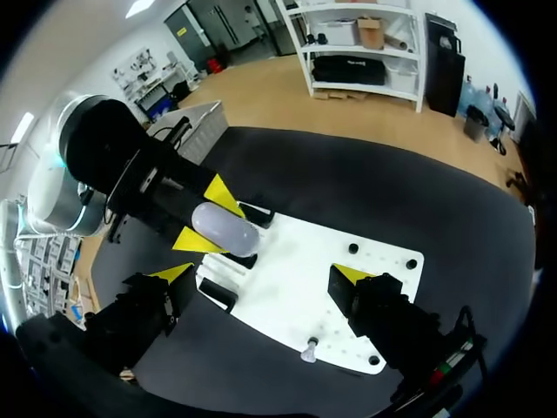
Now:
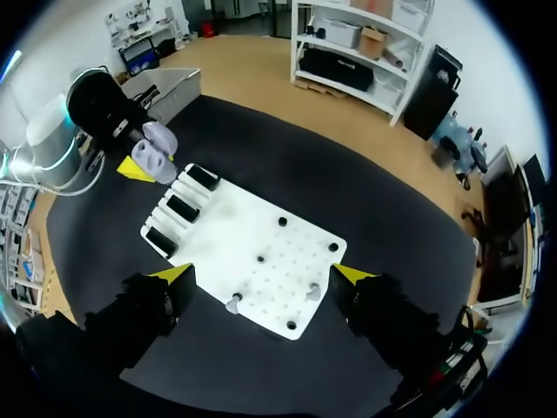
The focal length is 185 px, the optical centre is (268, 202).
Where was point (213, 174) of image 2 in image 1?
[265, 209]
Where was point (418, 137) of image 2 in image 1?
[445, 115]
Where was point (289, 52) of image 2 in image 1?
[299, 67]
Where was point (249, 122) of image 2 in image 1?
[288, 144]
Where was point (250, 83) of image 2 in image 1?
[272, 106]
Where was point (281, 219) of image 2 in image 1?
[351, 246]
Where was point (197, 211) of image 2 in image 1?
[254, 254]
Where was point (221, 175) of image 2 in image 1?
[274, 209]
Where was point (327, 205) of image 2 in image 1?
[395, 218]
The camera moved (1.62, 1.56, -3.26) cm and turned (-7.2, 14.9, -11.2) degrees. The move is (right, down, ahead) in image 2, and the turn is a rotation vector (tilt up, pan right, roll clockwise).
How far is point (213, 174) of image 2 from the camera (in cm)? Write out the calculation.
Match in image 1: (265, 209)
Lens distortion: small
Corrected for the turn = (265, 209) rotated by (7.2, -14.9, 11.2) degrees = (217, 180)
Shift in y = 180 - 174 = 6 px, too small to triangulate
Estimated depth ≈ 30.3 cm
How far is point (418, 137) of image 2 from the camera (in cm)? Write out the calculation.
Match in image 1: (445, 115)
Lens distortion: too large to triangulate
Estimated depth ≈ 136.1 cm
